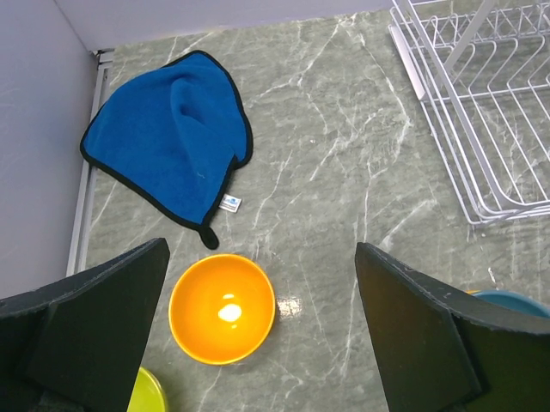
Measured at the fingertips, my distance to the blue cloth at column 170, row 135 is forty-one centimetres.
Measured along the approach axis, the fingertips are short of the orange bowl at column 222, row 299 by eight centimetres.
From the end effector fingertips to the blue bowl at column 512, row 300 it is twenty-nine centimetres.
The orange bowl at column 222, row 299 lies to the gripper's left.
In this image, the lime green bowl at column 148, row 398 sits on the gripper's left.
